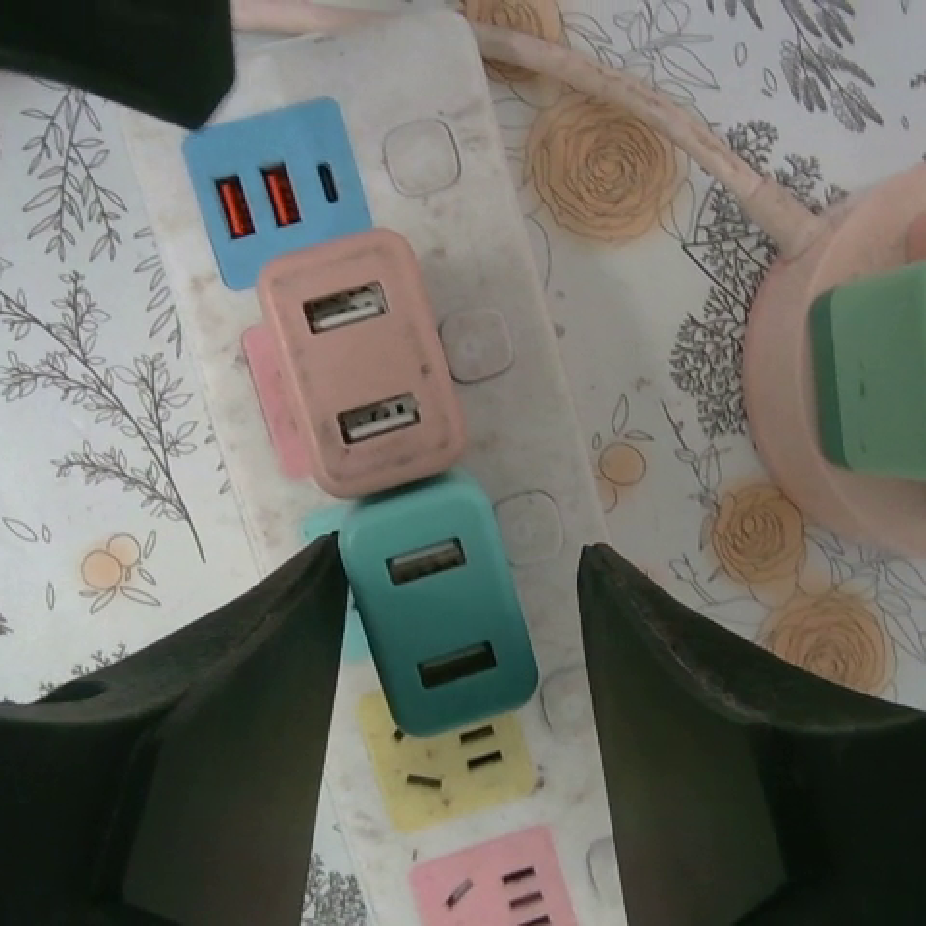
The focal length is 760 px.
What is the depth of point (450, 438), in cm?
12.1
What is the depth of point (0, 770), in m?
0.045
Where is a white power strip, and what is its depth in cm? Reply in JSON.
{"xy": [504, 290], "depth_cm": 16.6}
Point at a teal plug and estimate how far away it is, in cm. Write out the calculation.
Location: (433, 608)
Edge pixels: (403, 490), (476, 722)
Span in the image = sqrt((476 - 403)^2 + (722 - 490)^2) = 243 px
True span ≈ 4.0 cm
Depth = focal length * true span / span in the image = 760 * 4.0 / 243 = 12.5 cm
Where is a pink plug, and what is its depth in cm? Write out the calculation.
Location: (355, 359)
Edge pixels: (324, 245), (399, 484)
Span in the image = sqrt((399 - 324)^2 + (484 - 245)^2) = 250 px
True span ≈ 3.9 cm
Depth = focal length * true span / span in the image = 760 * 3.9 / 250 = 11.9 cm
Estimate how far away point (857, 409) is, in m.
0.155
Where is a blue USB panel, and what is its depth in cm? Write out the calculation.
Location: (276, 190)
Edge pixels: (203, 215), (356, 167)
Span in the image = sqrt((356 - 203)^2 + (215 - 167)^2) = 160 px
True span ≈ 3.4 cm
Depth = focal length * true span / span in the image = 760 * 3.4 / 160 = 16.1 cm
